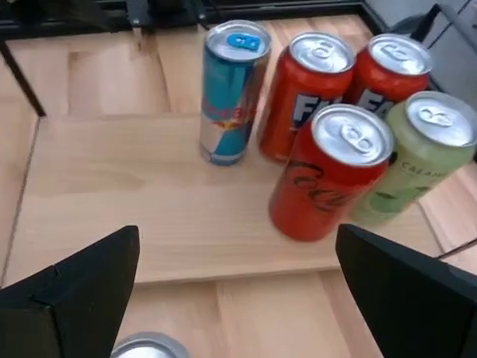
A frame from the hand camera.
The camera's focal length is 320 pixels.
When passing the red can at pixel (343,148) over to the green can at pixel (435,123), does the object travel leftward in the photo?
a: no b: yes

a

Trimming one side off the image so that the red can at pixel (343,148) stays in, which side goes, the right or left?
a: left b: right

a

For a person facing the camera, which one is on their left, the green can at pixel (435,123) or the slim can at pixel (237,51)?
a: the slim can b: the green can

b

